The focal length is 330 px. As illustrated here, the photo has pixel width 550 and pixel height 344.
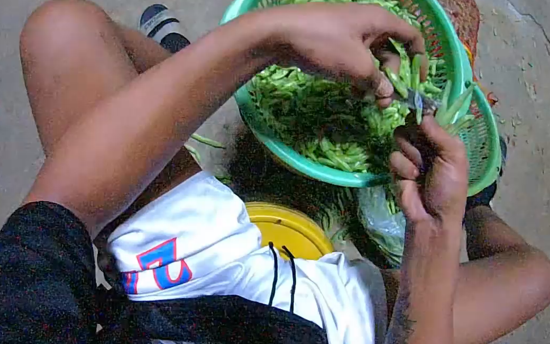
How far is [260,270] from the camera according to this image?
1.317ft

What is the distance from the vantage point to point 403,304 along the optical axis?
327 millimetres

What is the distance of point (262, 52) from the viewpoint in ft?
0.77

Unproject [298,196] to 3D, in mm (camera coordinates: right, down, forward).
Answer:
(59, 60, 816)

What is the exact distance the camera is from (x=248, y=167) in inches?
31.78

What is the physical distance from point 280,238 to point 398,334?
310 millimetres

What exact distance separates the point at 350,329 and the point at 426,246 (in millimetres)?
173

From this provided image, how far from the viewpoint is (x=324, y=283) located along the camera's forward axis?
0.44 meters

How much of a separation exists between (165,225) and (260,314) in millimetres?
154

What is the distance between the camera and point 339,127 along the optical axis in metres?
0.38

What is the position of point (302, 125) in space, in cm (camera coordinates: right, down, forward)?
(3.5, -5.9, 40.7)

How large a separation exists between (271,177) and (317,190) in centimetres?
12.0

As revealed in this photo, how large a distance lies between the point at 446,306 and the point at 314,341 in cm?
16.8

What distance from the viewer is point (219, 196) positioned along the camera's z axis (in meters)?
0.43

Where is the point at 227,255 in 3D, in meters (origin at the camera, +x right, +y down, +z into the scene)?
(-0.057, 0.102, 0.389)

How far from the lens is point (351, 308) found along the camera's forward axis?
40.9 cm

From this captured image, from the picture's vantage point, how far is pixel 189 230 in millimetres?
360
